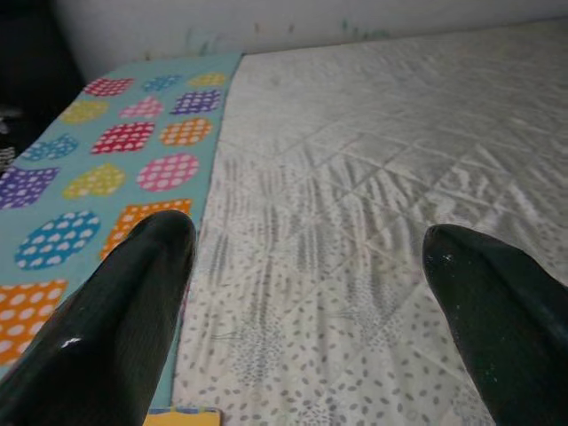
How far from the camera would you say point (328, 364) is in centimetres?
39.6

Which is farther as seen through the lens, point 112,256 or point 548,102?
point 548,102

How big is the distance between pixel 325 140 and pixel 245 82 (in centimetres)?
44.8

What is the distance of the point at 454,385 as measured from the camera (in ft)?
1.19

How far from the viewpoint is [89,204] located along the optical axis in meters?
0.69

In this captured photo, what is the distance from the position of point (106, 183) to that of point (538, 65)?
3.681 feet

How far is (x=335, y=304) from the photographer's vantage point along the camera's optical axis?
45.2cm

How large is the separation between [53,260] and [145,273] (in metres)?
0.62

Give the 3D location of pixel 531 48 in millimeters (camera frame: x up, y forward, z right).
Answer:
(491, 1054, 722)

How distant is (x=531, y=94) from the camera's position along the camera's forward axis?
840mm

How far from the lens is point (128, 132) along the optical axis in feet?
2.94

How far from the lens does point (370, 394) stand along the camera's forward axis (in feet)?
1.20

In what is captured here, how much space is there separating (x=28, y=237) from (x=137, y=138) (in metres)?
0.34

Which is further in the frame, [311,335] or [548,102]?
[548,102]

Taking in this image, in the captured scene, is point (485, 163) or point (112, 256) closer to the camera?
point (112, 256)

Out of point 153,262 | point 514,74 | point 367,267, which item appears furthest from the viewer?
point 514,74

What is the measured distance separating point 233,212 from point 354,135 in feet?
1.07

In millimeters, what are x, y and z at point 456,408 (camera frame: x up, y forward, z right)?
(-190, 348, 165)

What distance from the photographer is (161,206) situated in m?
0.66

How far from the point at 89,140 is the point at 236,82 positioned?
44.5 centimetres

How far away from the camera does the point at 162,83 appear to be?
112.2 cm

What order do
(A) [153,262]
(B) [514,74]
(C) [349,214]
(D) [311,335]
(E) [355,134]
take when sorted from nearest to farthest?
(A) [153,262], (D) [311,335], (C) [349,214], (E) [355,134], (B) [514,74]

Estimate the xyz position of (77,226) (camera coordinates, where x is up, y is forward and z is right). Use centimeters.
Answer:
(-2.3, 64.0, -37.6)
